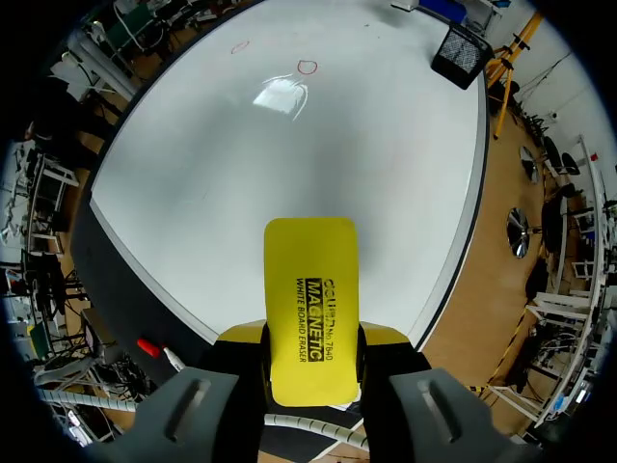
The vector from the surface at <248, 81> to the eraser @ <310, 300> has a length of 0.285 m.
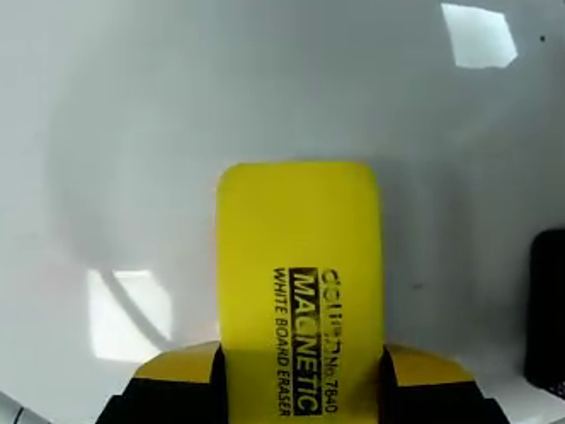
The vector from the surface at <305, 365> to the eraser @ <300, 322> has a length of 0.012 m.
